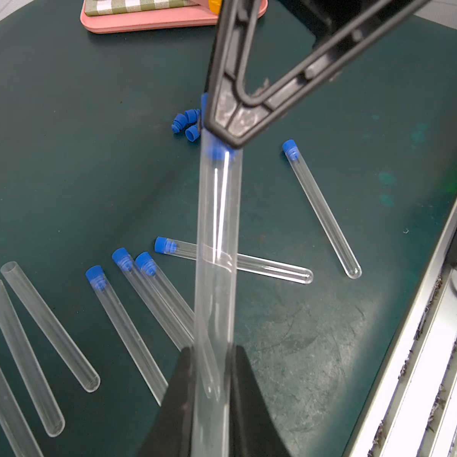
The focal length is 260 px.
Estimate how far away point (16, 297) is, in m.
0.249
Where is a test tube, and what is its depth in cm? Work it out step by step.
Pixel: (325, 214)
Endpoints: (286, 141), (357, 277)
Size in pixels = √((357 - 286)² + (277 - 141)²) = 153 px
Physical size ≈ 15.8 cm
Distance from the camera = focal length × physical size / size in pixels = 260 × 15.8 / 153 = 26.8 cm
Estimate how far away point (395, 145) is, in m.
0.307
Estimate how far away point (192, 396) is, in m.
0.067
